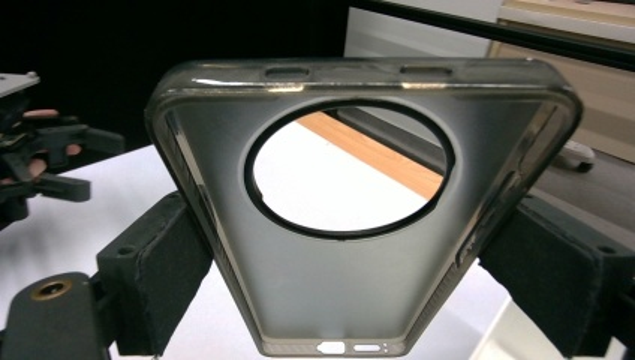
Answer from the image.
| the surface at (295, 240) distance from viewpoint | 8.3 centimetres |
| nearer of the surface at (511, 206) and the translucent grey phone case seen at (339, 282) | the surface at (511, 206) |
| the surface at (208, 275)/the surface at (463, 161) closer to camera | the surface at (463, 161) |
